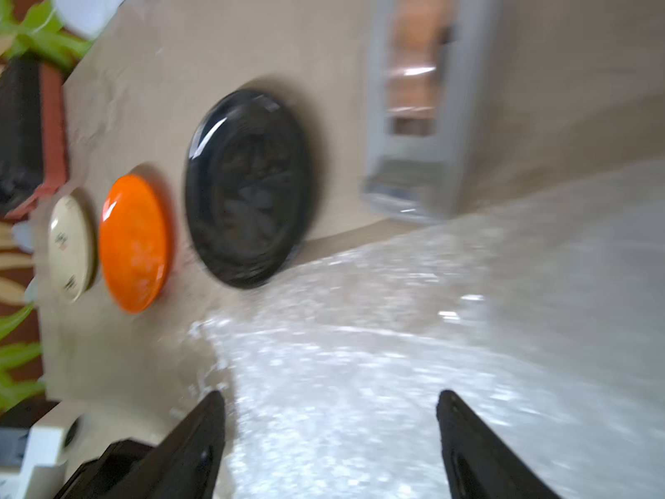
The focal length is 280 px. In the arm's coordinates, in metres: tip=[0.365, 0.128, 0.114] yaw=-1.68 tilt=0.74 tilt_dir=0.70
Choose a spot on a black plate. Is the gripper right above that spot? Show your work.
Black plate: at (248, 161)
Where the gripper would land: (414, 337)
Gap right in the picture ≈ -0.138 m
Gap up in the picture ≈ 0.123 m
Picture right, in the arm's axes = (cos(yaw), sin(yaw)) = (cos(-1.68), sin(-1.68)) = (-0.109, -0.994)
Picture up, in the arm's axes = (-sin(yaw), cos(yaw)) = (0.994, -0.109)
Move = gap right × picture right + gap up × picture up = -0.138 × (-0.109, -0.994) + 0.123 × (0.994, -0.109) = (0.137, 0.124) m
New position = tip + move = (0.365, 0.128) + (0.137, 0.124) = (0.502, 0.252) m
Distance to move = √(0.137² + 0.124²) = 0.185 m
Lined up (within 0.02 m)? 0.185 ≥ 0.02, so no
